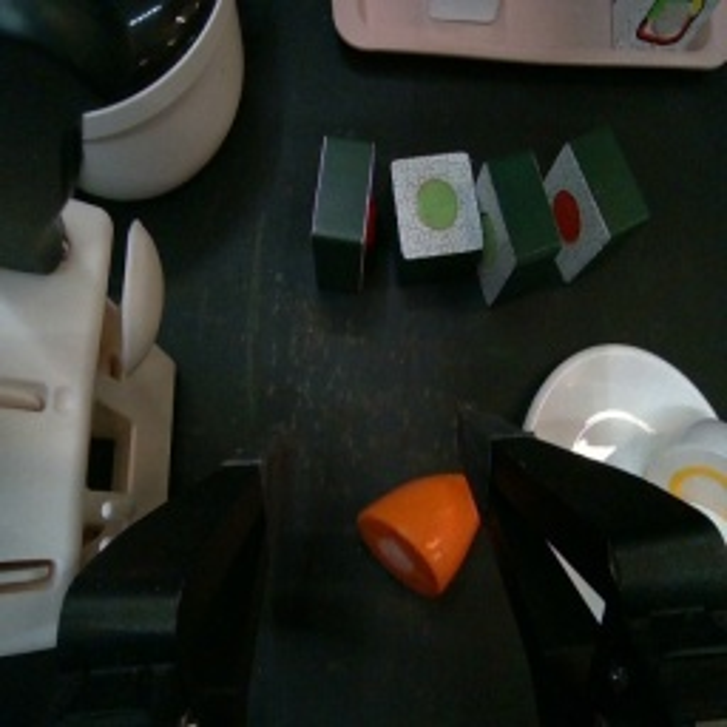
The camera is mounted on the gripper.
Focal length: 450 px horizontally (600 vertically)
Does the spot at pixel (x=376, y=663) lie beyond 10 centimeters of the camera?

yes

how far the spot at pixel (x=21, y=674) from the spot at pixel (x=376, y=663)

approximately 13.9 centimeters

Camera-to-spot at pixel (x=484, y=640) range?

approximately 18.0 centimeters

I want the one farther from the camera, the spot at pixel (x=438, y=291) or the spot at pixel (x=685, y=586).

the spot at pixel (x=438, y=291)

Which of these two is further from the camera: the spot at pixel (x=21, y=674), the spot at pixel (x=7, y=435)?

the spot at pixel (x=21, y=674)

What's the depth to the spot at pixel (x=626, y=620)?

approximately 7.1 centimeters

